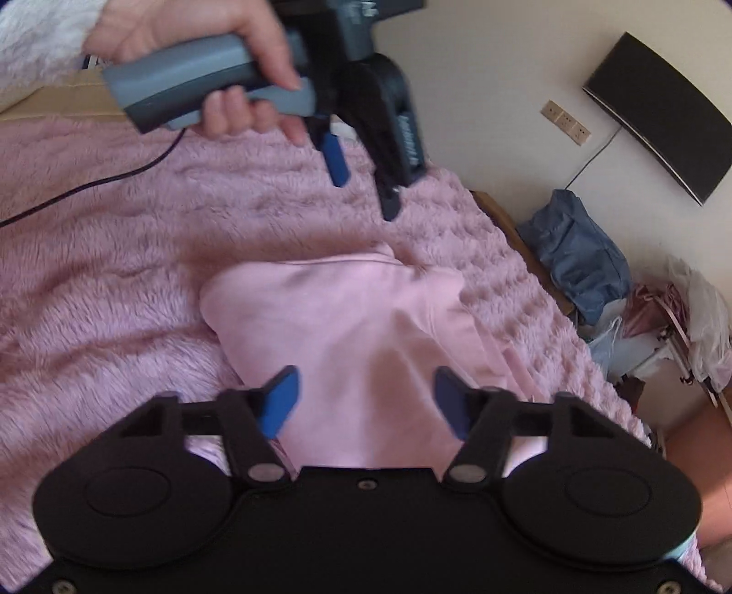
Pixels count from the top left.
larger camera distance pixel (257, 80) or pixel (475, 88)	pixel (475, 88)
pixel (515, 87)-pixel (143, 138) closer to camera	pixel (143, 138)
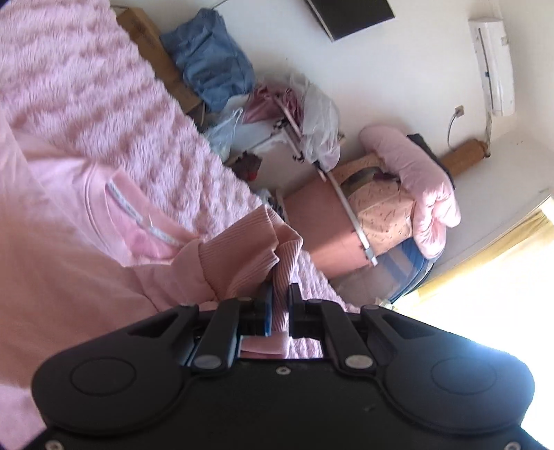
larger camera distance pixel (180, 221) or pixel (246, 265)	pixel (180, 221)
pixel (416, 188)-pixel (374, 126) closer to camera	pixel (416, 188)
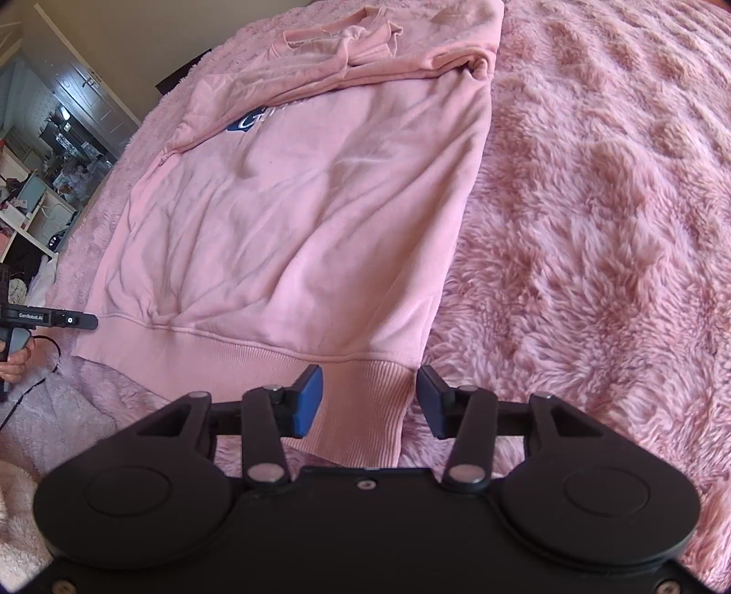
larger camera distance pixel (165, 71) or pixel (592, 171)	pixel (165, 71)
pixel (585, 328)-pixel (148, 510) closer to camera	pixel (148, 510)
